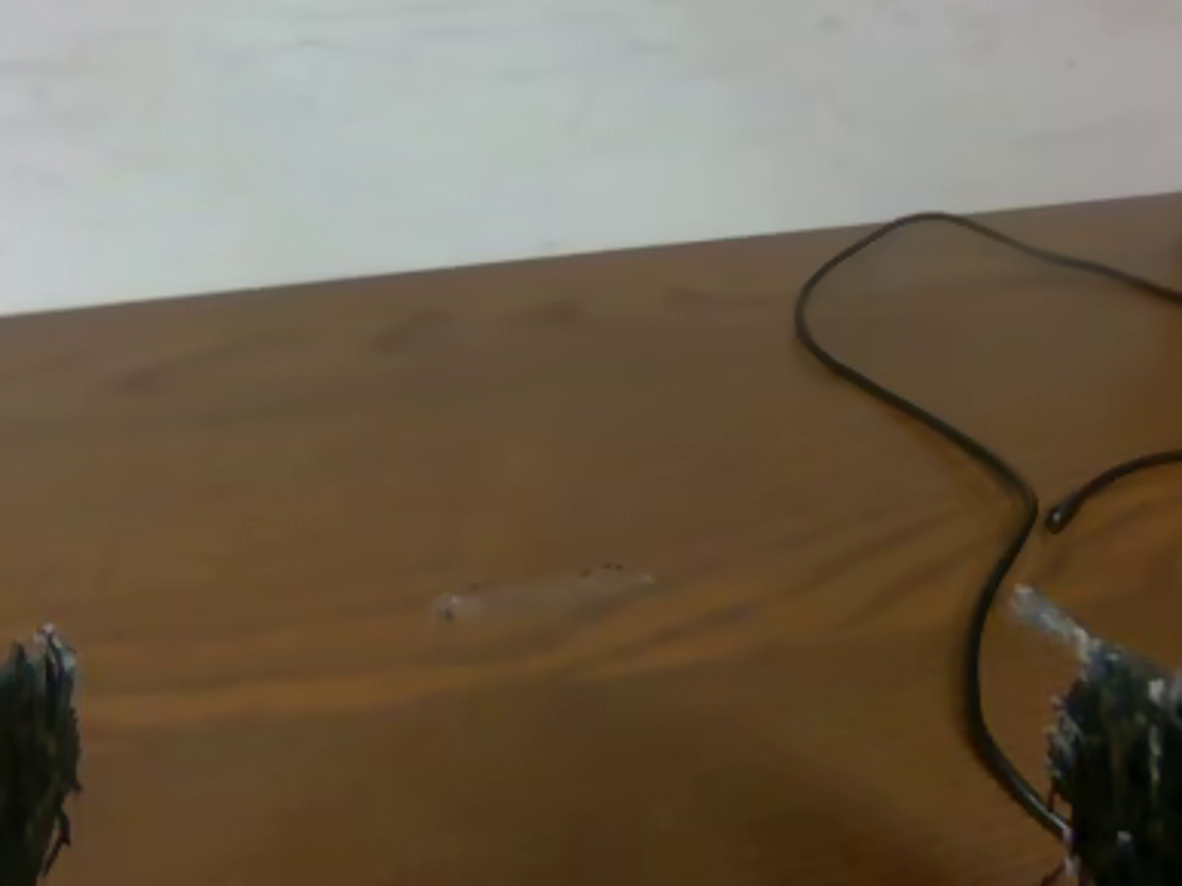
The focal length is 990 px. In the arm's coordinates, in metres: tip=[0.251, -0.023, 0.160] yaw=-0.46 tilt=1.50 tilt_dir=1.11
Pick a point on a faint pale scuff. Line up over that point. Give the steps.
Faint pale scuff: at (539, 594)
Spot straight below the gripper: below the image
Error right in the image ≈ -0.014 m
Error up in the image ≈ 0.220 m
Image right, in the arm's axes = (cos(yaw), sin(yaw)) = (cos(-0.46), sin(-0.46)) = (0.896, -0.444)
Image up, in the arm's axes = (-sin(yaw), cos(yaw)) = (0.444, 0.896)
Move = error right × image right + error up × image up = -0.014 × (0.896, -0.444) + 0.220 × (0.444, 0.896) = (0.085, 0.203) m
New position = tip + move = (0.251, -0.023) + (0.085, 0.203) = (0.336, 0.180) m
Length of the move = √(0.085² + 0.203²) = 0.220 m
Lined up before the move (within 0.02 m)? 0.220 ≥ 0.02, so no
